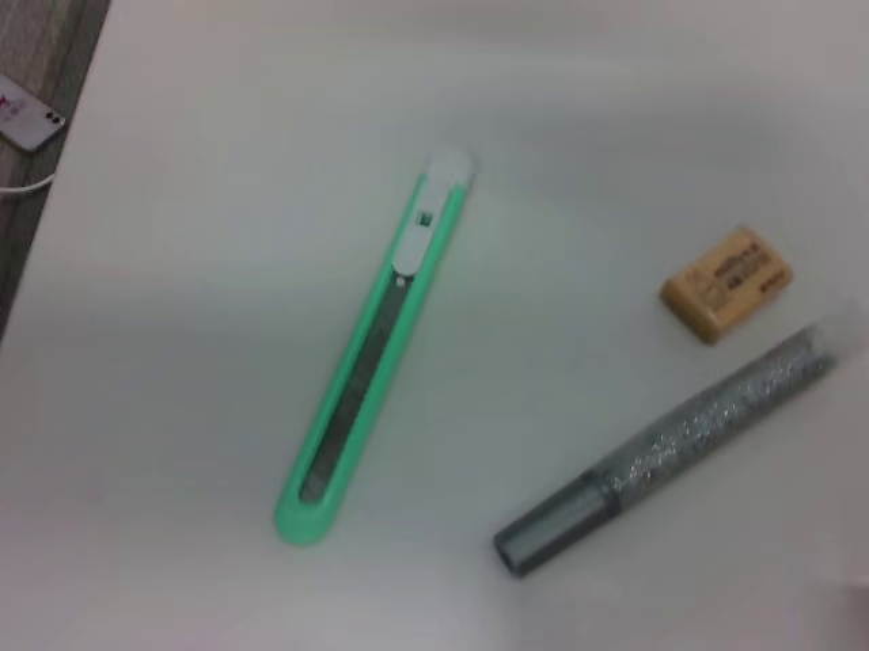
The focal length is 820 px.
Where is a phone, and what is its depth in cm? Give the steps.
Position in the image: (31, 122)
Endpoints: (7, 137), (34, 97)
Span in pixels = √((34 - 7)² + (137 - 97)²) = 48 px
Actual span ≈ 7.3 cm
Depth = focal length · actual span / span in pixels = 820 · 7.3 / 48 = 124.7 cm
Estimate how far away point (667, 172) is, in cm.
27.4
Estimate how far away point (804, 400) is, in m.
0.241
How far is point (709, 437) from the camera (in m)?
0.226
